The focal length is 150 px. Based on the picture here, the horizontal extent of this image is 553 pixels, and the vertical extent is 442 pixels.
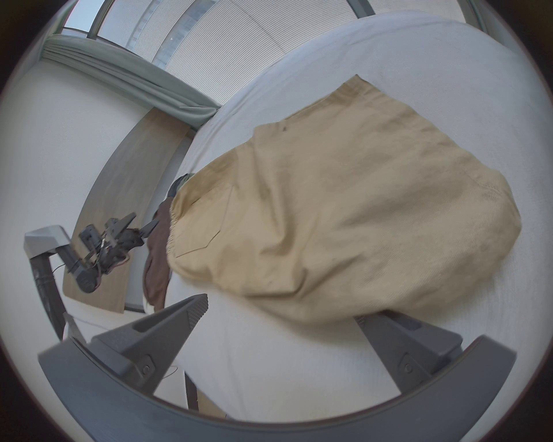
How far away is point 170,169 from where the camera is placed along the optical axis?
922mm

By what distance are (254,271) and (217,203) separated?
153 mm

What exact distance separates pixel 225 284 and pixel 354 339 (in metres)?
0.125

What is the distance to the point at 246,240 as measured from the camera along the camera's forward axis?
14.1 cm

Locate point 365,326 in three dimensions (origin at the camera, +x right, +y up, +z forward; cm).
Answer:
(5.2, -6.1, 6.8)

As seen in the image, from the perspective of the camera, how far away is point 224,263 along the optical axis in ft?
0.488

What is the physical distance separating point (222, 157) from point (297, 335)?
0.905 feet

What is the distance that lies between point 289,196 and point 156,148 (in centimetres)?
123.8

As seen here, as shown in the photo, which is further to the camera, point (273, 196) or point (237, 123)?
point (237, 123)

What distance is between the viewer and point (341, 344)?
0.279ft

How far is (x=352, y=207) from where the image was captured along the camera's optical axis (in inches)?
4.46

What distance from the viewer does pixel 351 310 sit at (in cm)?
7.2

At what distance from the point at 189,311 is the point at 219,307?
135 millimetres

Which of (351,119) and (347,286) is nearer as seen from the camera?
(347,286)

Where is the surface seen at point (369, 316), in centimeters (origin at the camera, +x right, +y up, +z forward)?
(5.3, -5.3, 6.6)

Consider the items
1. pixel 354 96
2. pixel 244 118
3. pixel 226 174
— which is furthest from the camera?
pixel 244 118

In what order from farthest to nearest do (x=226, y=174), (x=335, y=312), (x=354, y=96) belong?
(x=226, y=174) > (x=354, y=96) > (x=335, y=312)

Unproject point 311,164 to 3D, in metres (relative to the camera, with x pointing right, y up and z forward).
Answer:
(0.041, 0.065, 0.158)

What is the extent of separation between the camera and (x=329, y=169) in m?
0.144

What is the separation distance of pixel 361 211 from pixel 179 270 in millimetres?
288

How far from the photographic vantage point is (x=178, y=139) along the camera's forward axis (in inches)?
39.11

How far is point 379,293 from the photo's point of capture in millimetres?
66

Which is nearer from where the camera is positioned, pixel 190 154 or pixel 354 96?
pixel 354 96
